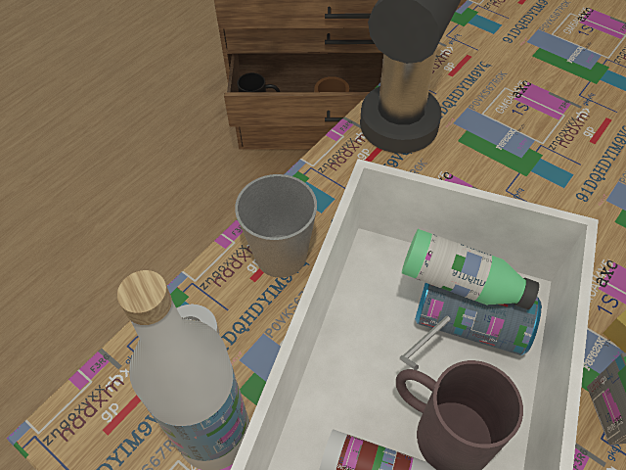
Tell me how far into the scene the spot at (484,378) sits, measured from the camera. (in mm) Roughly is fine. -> 555 mm.
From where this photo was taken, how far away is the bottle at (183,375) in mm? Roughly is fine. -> 426 mm.
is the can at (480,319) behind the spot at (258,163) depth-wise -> No.
